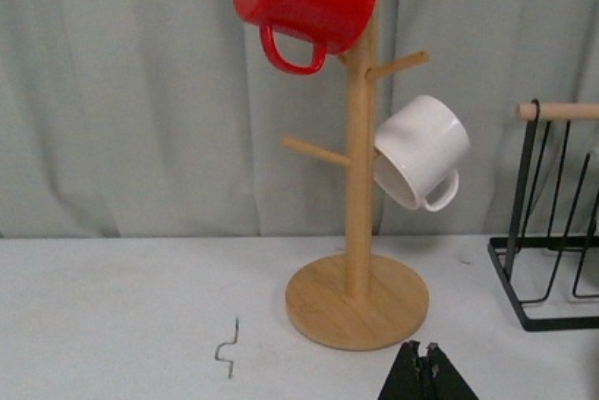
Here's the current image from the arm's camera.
Question: Width of the cup at 422,142 please. [cm] Number only.
Answer: 8.6

Question: What distance separates the cup at 422,142 from the camera? [cm] Number only.
Answer: 44.9

Question: How far is the wooden mug tree from me, looking through this camera? [cm] Number only.
Answer: 50.8

Question: Estimate the distance that separates the cup at 422,142 and the wooden mug tree at 358,299. [cm] Number only.
Answer: 14.9

